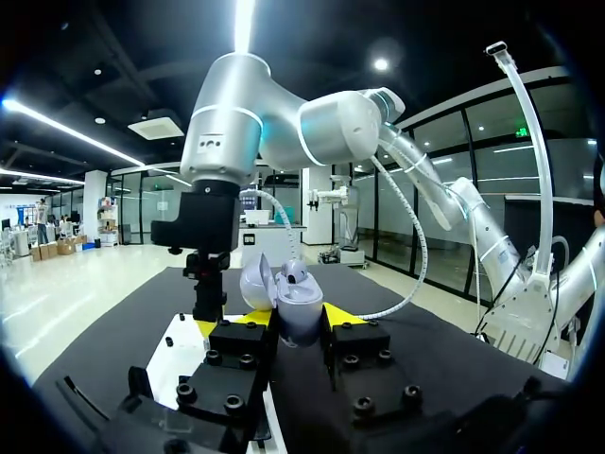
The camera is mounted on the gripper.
* **the spot at (139, 253) z distance from camera:** 323 cm.
* **pixel of the case:** (294, 306)
